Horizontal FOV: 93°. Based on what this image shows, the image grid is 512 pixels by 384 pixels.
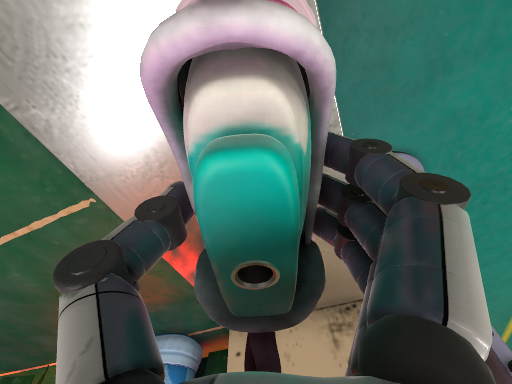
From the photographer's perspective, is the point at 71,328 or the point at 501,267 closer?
the point at 71,328

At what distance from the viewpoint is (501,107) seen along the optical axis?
1005 millimetres

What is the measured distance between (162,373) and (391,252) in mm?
66

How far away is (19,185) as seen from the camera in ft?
0.760

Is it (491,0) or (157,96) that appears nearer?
(157,96)

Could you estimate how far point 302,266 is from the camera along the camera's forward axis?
0.329 ft

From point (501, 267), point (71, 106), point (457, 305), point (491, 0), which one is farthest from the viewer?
point (501, 267)

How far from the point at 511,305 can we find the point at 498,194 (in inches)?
58.92

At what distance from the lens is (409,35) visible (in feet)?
2.759

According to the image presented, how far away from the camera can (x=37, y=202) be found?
0.245 meters

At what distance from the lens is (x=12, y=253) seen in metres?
0.292

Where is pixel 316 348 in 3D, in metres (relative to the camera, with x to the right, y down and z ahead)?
(0.084, 0.217, 0.338)

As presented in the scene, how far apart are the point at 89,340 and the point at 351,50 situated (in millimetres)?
1041

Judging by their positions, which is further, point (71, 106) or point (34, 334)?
point (34, 334)

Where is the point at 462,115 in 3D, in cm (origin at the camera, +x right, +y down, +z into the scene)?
(86.7, -32.1, 102.2)

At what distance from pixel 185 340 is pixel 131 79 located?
1.397 ft

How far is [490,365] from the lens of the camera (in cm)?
63.5

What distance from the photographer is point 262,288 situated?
75mm

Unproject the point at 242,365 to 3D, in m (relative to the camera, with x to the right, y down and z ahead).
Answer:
(-0.020, 0.255, 0.358)

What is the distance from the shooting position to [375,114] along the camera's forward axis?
1.011 meters

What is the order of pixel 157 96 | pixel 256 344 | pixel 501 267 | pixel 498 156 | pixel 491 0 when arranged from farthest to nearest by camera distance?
pixel 501 267
pixel 498 156
pixel 491 0
pixel 256 344
pixel 157 96

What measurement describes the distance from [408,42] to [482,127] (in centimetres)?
55.0

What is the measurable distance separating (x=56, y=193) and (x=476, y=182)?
5.445 ft
